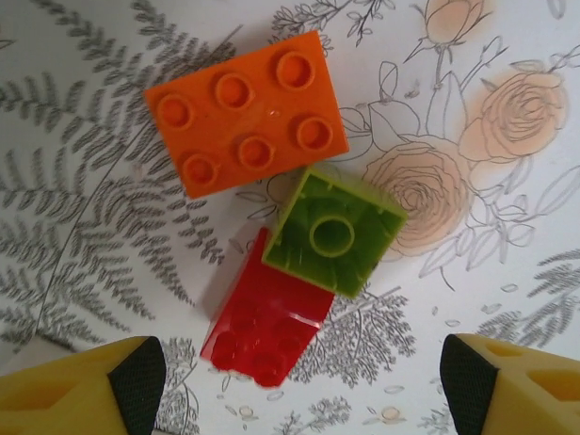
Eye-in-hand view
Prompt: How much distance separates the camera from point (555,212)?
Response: about 4.9 in

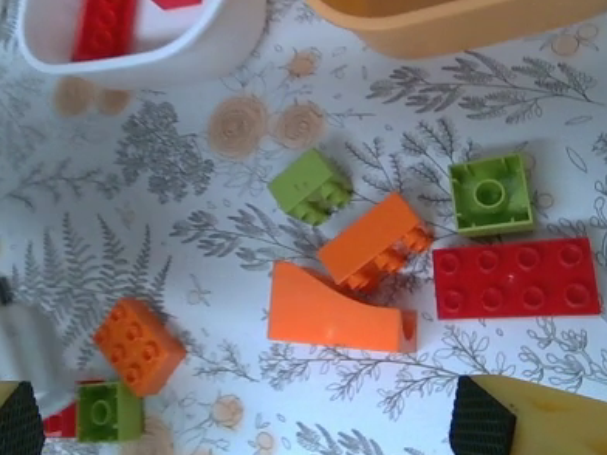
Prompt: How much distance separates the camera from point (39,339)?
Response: about 8.8 in

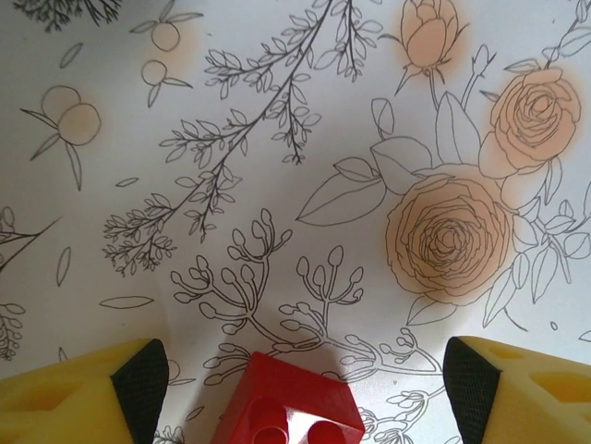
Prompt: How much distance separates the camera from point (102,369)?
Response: about 2.9 in

